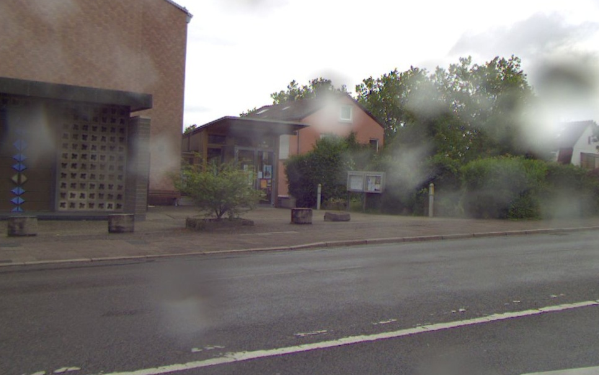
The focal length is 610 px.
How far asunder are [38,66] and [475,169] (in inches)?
643

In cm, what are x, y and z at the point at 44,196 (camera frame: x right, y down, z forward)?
(-806, 26, 1913)

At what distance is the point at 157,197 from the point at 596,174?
18.5m

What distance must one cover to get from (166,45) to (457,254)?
66.2ft

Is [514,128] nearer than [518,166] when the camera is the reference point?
No

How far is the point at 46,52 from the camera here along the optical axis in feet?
73.2

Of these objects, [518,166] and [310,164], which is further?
[310,164]

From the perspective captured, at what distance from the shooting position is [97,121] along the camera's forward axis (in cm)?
1992

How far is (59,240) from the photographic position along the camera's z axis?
1223 centimetres

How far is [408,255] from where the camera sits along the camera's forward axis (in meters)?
11.2

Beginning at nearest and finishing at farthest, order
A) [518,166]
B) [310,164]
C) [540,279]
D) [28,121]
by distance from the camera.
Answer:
[540,279]
[28,121]
[518,166]
[310,164]

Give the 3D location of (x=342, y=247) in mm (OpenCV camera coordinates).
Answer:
(878, 1170, 12609)

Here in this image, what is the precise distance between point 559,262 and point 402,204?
1453 centimetres

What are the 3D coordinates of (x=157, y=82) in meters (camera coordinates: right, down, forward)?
(-6.44, -4.59, 27.34)

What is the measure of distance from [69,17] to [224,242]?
46.3 ft

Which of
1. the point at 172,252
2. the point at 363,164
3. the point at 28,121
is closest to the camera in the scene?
the point at 172,252

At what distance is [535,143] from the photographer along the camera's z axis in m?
46.2

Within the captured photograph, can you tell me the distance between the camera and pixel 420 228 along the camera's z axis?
52.8 feet

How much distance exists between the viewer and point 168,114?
1091 inches

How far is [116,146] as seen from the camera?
66.9ft

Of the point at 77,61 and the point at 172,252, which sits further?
the point at 77,61

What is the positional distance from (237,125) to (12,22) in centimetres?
999

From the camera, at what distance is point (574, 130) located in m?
70.1
